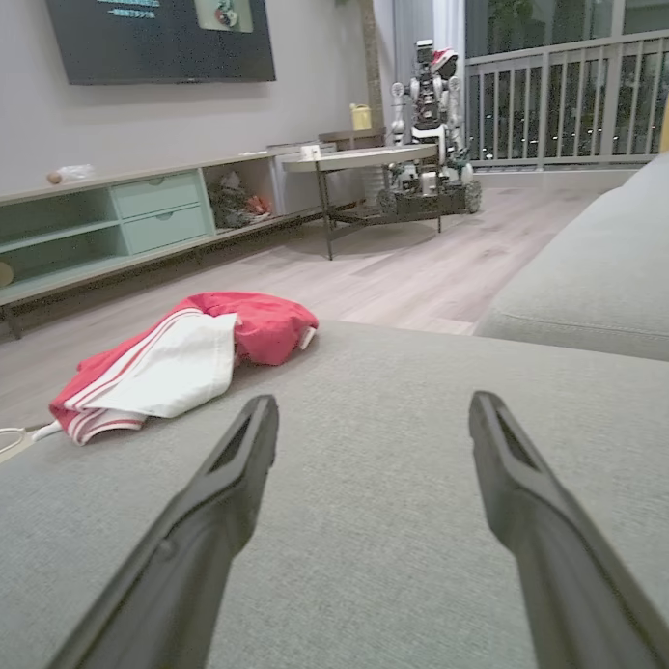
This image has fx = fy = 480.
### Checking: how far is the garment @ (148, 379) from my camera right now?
Close to 17.1 inches.

